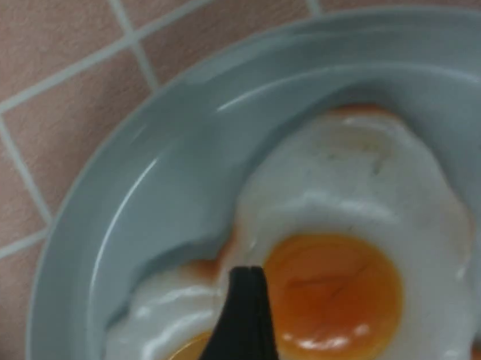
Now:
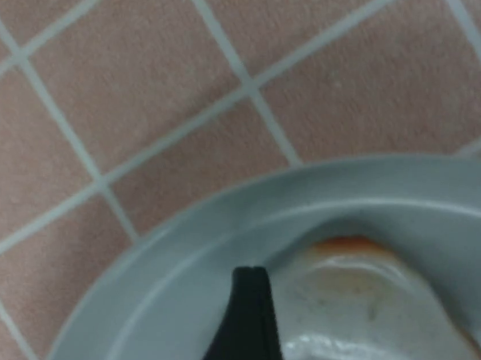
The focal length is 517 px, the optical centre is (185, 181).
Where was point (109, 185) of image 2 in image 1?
[140, 40]
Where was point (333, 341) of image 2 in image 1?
[342, 192]
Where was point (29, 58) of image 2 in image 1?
out of view
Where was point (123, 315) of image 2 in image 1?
[140, 168]
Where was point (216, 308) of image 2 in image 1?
[232, 164]
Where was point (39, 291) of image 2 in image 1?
[58, 143]
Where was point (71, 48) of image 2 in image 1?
out of view
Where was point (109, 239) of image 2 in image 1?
[134, 95]
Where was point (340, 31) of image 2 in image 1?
out of view
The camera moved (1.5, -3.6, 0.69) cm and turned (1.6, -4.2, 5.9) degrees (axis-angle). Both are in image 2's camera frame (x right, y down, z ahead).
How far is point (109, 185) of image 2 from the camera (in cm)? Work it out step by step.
Match in image 1: (140, 40)
Lens distortion: small
Without the rotation = (140, 40) rotated by (-1.6, 4.2, -5.9) degrees = (165, 59)
Parallax in y = 59 - 185 = -126 px
Pixels from centre = 59 - 181 = -122 px
Depth = (focal length * move down - pixels from centre * move ahead) / parallax = (517 * (-3.6) - (-122) * 0.69) / (-126) = (-1861.2 - (-84.18)) / (-126) = -1777.02 / (-126) = 14.1 cm
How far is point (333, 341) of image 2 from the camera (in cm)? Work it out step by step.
Match in image 1: (342, 192)
Lens distortion: small
Without the rotation = (342, 192) rotated by (-1.6, 4.2, -5.9) degrees = (386, 188)
Parallax in y = 188 - 341 = -153 px
Pixels from centre = 188 - 181 = 7 px
Depth = (focal length * move down - pixels from centre * move ahead) / parallax = (517 * (-3.6) - 7 * 0.69) / (-153) = (-1861.2 - 4.83) / (-153) = -1866.03 / (-153) = 12.2 cm
